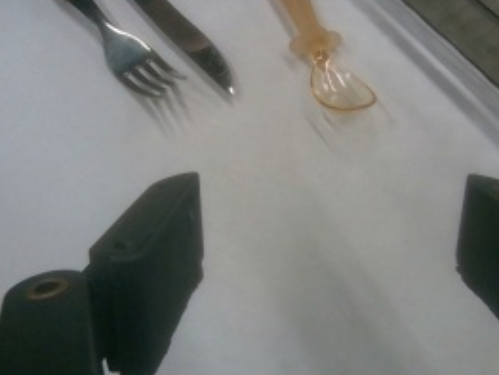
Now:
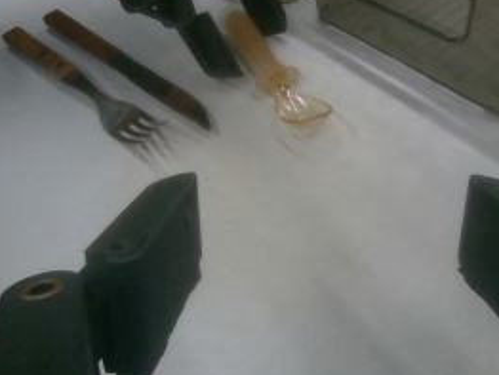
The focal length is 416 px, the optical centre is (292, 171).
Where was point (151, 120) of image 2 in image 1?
[166, 70]
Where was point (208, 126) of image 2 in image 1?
[231, 89]
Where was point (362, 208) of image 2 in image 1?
[391, 219]
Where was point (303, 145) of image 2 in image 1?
[335, 131]
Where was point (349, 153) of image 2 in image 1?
[384, 150]
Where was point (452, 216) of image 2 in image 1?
hidden
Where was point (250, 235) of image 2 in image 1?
[265, 229]
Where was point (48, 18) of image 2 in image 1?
out of view
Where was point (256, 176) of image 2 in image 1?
[278, 159]
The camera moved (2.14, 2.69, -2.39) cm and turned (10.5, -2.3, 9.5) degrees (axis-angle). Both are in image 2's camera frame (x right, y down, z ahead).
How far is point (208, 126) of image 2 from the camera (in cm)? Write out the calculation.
Match in image 1: (231, 89)
Lens distortion: small
Corrected for the turn = (231, 89) rotated by (-10.5, 2.3, -9.5) degrees = (243, 176)
Parallax in y = 176 − 126 = 50 px
Pixels from centre = 176 − 171 = 5 px
Depth = (focal length × move down − pixels from centre × move ahead) ÷ parallax = (416 × 2.69 − 5 × (-2.39)) ÷ 50 = (1119.04 − (-11.95)) ÷ 50 = 1130.99 ÷ 50 = 22.6 cm
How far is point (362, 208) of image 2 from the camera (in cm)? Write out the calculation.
Match in image 1: (391, 219)
Lens distortion: small
Corrected for the turn = (391, 219) rotated by (-10.5, 2.3, -9.5) degrees = (426, 280)
Parallax in y = 280 − 208 = 72 px
Pixels from centre = 280 − 171 = 109 px
Depth = (focal length × move down − pixels from centre × move ahead) ÷ parallax = (416 × 2.69 − 109 × (-2.39)) ÷ 72 = (1119.04 − (-260.51)) ÷ 72 = 1379.55 ÷ 72 = 19.2 cm
